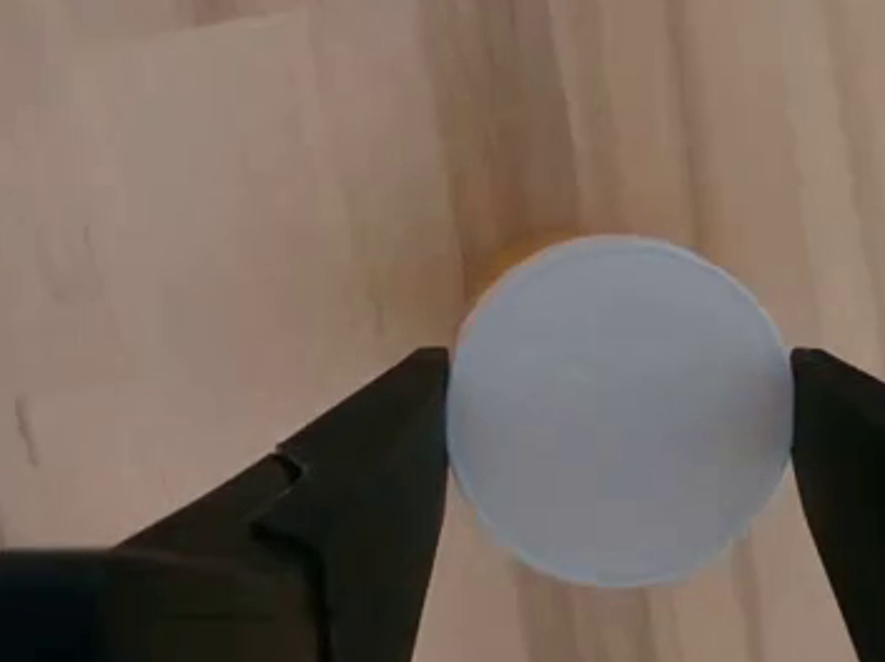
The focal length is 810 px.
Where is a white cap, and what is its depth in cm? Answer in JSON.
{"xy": [620, 399], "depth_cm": 10.9}
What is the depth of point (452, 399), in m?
0.106
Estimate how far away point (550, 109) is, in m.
0.164
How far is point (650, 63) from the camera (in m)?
0.165
